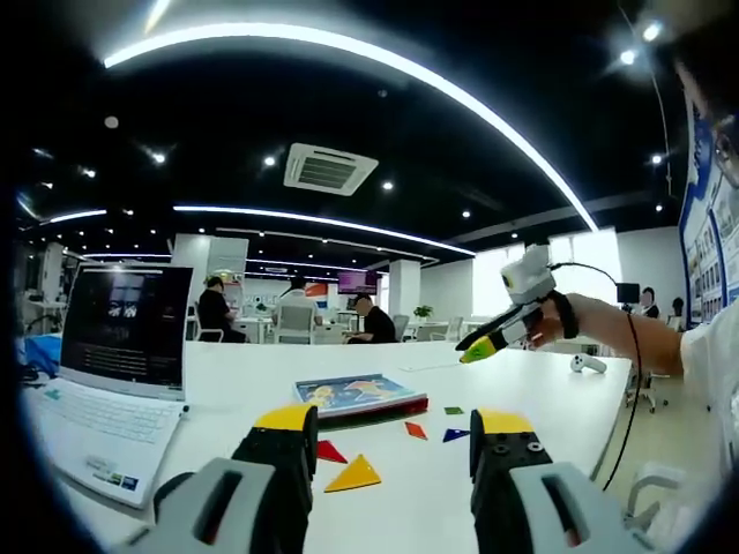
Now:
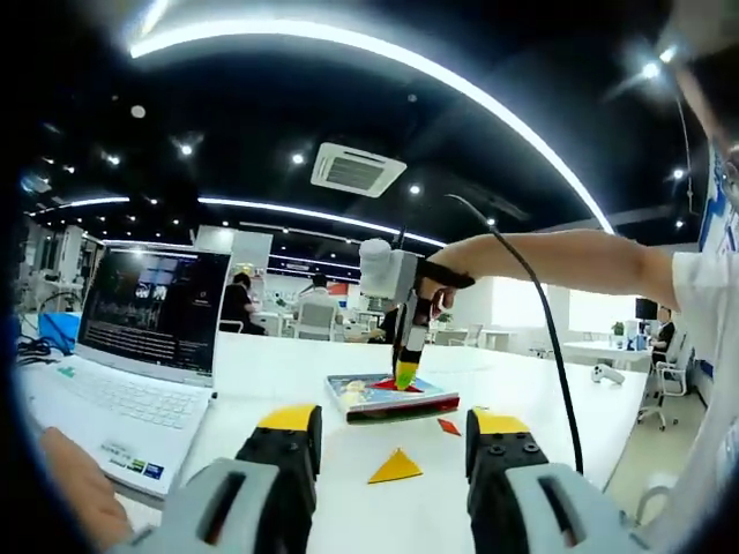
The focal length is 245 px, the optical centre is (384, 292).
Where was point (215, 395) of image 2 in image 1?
[186, 408]
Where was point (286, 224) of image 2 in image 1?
[262, 227]
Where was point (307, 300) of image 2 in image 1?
[285, 303]
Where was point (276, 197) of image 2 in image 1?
[250, 201]
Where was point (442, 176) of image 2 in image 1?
[415, 170]
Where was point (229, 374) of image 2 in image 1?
[200, 386]
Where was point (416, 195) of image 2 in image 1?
[389, 191]
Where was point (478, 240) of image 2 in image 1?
moved
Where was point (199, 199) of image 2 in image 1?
[174, 207]
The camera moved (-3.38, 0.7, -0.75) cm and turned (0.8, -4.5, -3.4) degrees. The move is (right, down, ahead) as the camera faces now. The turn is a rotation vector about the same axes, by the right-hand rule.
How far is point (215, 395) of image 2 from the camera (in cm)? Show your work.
Same point in image 1: (186, 408)
Lens distortion: too large to triangulate
Depth by eye ≈ 25.9 cm
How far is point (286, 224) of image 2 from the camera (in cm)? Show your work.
Same point in image 1: (262, 227)
Lens distortion: too large to triangulate
Depth by eye ≈ 390.0 cm
